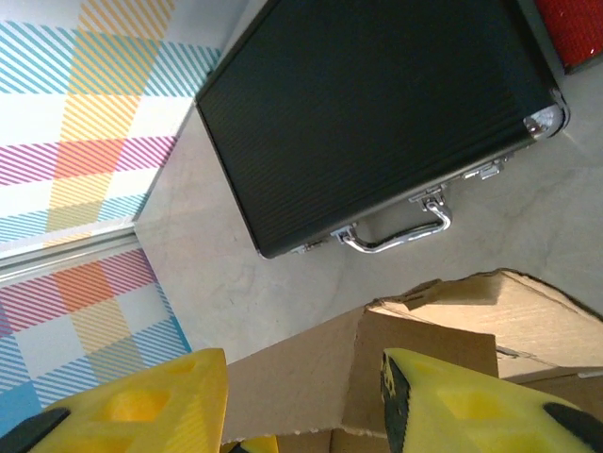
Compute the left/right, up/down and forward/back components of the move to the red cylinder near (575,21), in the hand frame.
Right 0.153 metres / up 0.085 metres / forward 0.168 metres
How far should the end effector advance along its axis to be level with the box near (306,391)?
0.011 metres
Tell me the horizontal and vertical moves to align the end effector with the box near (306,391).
Right 0.001 metres / down 0.022 metres
